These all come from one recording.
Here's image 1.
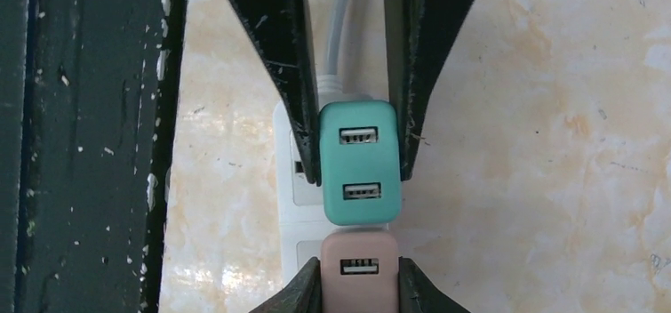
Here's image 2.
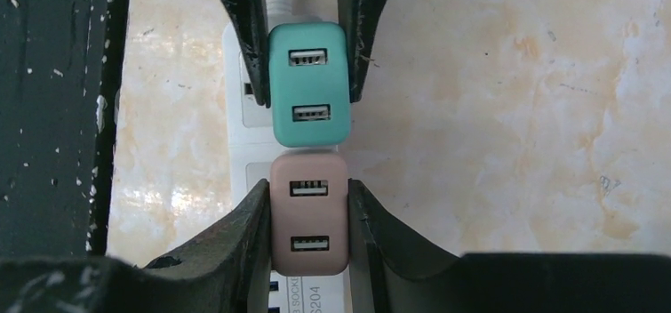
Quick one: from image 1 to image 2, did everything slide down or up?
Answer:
Up.
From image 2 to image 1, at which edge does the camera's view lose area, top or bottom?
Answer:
Bottom.
